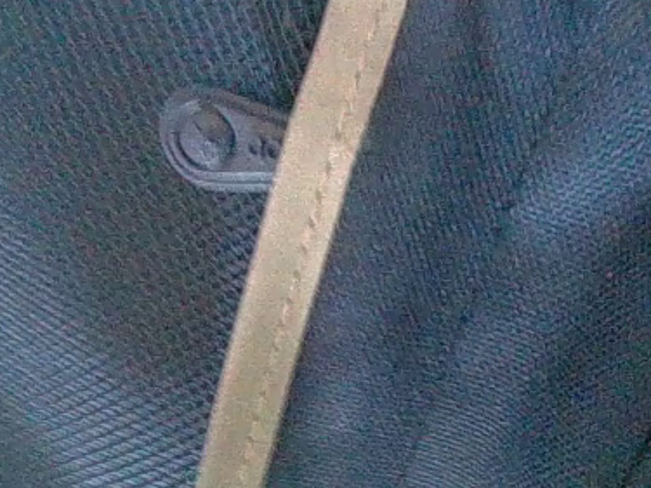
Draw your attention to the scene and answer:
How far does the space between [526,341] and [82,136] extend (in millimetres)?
69

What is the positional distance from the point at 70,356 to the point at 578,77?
3.23 inches

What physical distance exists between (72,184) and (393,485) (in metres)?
0.06

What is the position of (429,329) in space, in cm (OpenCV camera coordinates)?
(1.4, 1.2, 9.1)

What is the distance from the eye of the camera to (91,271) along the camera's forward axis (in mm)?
101

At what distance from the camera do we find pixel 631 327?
8.5 centimetres

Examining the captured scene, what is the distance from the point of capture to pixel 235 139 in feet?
0.30

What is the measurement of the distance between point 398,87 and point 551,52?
0.02 m

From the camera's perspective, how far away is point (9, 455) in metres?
0.11

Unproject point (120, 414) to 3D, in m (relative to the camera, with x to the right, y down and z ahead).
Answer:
(-0.031, 0.026, 0.100)

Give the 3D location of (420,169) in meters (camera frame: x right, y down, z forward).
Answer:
(0.012, -0.010, 0.089)

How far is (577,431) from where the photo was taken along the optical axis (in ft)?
0.28

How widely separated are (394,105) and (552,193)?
0.074 feet

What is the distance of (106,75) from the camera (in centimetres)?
9.8

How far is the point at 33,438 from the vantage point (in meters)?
0.11

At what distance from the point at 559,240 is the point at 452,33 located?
0.096ft

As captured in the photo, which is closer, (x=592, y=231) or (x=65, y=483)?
(x=592, y=231)

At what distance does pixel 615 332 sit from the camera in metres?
0.09

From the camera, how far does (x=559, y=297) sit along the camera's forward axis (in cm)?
8.5

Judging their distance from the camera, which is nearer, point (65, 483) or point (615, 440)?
point (615, 440)
